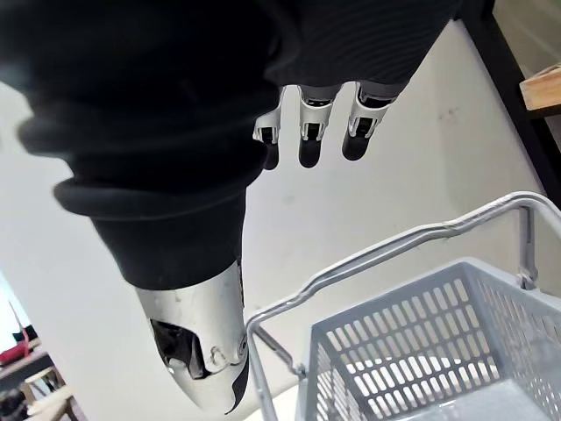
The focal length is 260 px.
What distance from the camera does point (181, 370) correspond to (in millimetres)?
138

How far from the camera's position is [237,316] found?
140mm

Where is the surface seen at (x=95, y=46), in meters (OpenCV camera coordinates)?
(-0.026, -0.026, 0.039)

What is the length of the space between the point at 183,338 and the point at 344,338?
1.051ft

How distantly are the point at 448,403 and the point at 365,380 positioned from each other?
11.7 cm

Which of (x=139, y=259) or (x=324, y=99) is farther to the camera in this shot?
(x=324, y=99)

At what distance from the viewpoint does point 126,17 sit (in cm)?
3.7

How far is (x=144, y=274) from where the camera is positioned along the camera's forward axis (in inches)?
4.16

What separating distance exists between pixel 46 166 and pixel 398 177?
86.0cm

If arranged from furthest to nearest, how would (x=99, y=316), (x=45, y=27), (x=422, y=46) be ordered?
(x=99, y=316), (x=422, y=46), (x=45, y=27)

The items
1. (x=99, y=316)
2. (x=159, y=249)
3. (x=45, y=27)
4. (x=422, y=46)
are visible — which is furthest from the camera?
(x=99, y=316)

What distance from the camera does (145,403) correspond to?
620mm

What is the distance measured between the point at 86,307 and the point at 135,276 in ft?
2.22

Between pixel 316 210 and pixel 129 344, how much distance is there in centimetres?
54.9

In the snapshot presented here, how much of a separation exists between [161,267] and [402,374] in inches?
16.52

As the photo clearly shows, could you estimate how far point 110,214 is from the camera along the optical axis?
0.184ft

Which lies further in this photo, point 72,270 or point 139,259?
point 72,270

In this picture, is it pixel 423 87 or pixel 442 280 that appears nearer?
pixel 442 280

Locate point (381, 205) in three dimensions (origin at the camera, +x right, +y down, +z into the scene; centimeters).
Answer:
(27.3, -3.5, 66.6)

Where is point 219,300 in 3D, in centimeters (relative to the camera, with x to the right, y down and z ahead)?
(-2.5, 3.8, 12.6)

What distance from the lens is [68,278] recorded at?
63.3 centimetres

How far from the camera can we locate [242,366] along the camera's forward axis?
0.511ft

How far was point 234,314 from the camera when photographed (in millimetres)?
137
